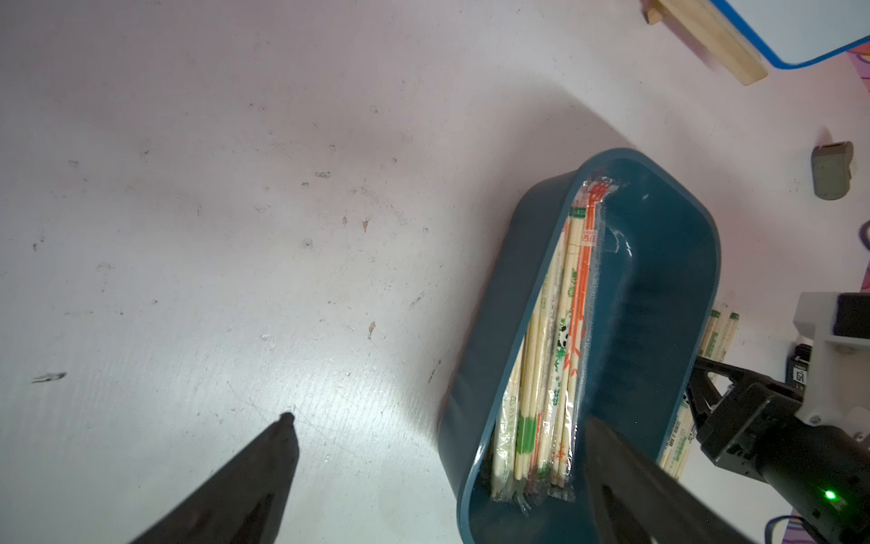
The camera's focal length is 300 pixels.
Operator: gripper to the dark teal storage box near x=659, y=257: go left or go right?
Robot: Horizontally, the dark teal storage box is offset from the gripper to the right.
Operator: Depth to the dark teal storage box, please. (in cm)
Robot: The photo places the dark teal storage box at a depth of 25.7 centimetres.
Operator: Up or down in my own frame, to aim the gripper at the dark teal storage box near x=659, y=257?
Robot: For pointing at the dark teal storage box near x=659, y=257, the required vertical shift in gripper coordinates is down.
